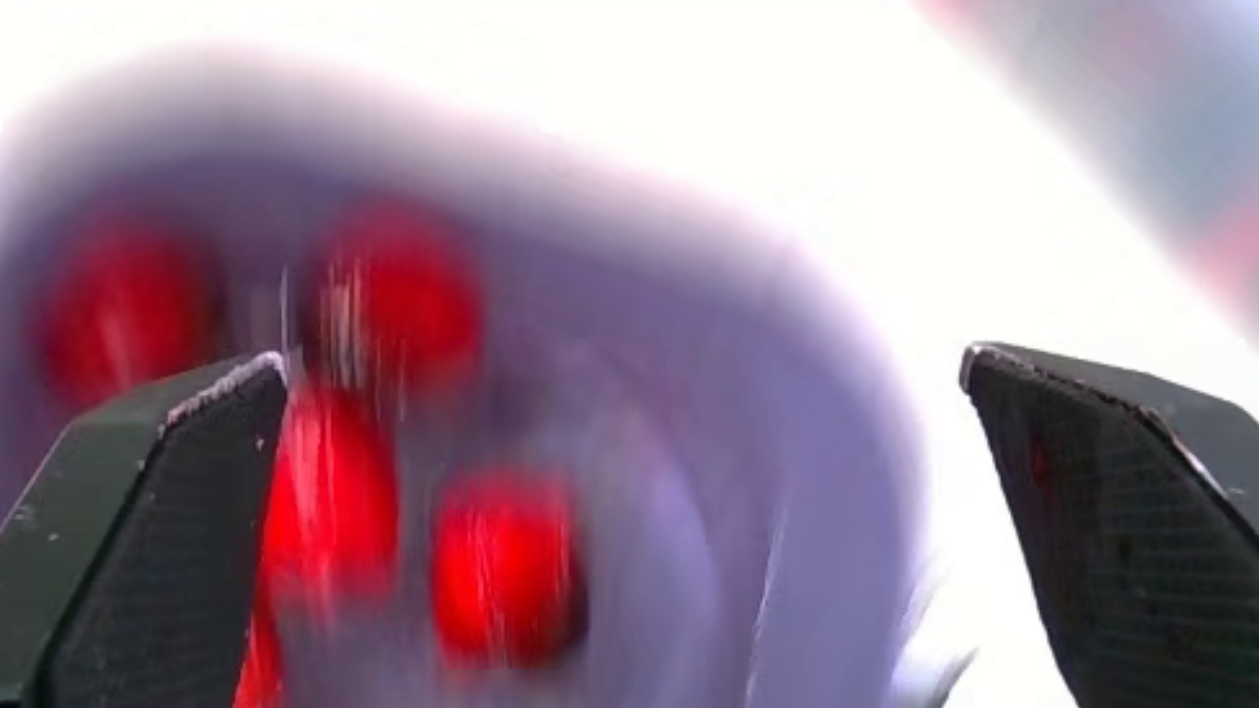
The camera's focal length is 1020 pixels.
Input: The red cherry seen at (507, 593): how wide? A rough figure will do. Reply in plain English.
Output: Around 1 inch, I'd say.
